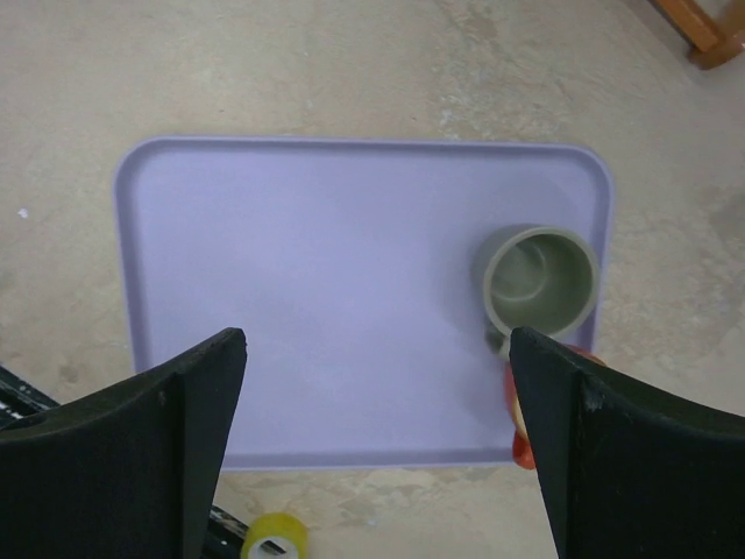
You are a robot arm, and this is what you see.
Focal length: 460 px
### Relative to the point where the closed fingertips meet, find the position of the grey cup along the camera axes x right, y down, z forward. Give the answer in cm.
(10.4, -2.4, 14.8)

